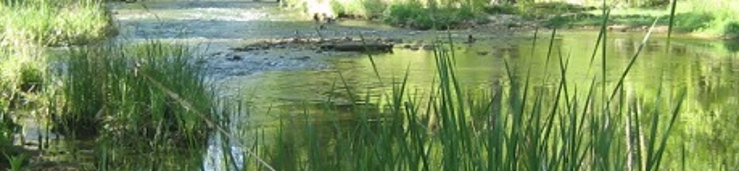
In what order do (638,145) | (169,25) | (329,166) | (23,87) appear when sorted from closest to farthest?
(638,145) < (329,166) < (23,87) < (169,25)

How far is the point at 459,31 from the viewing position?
18.3m

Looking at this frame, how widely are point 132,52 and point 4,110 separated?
1.45 metres

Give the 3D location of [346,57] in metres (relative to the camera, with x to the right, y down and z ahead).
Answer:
(-0.26, -0.32, 13.79)

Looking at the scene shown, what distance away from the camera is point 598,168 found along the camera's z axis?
2.33 metres

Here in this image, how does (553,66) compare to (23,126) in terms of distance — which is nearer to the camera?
(23,126)

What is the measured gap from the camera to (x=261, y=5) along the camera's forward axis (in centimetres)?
2696

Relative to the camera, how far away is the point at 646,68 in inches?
491

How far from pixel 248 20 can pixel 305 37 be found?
17.1 ft

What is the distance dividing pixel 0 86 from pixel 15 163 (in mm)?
4137

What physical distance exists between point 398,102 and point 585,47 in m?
12.9

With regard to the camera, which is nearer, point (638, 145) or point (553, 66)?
point (638, 145)

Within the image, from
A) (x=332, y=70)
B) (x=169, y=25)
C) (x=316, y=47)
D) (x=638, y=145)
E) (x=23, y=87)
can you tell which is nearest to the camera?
(x=638, y=145)

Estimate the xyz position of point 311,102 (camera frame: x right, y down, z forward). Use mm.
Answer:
(-440, 128, 9172)

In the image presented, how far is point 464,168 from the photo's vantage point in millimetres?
2432

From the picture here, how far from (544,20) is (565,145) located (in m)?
17.1

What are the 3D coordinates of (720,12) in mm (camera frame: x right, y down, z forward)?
(5273, -1101, 18185)

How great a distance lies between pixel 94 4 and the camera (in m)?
16.9

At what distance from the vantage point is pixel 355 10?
21.6 meters

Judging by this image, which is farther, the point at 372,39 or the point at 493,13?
the point at 493,13

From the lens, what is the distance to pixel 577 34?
17460 millimetres

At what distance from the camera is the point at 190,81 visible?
7718 mm

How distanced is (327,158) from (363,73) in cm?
852
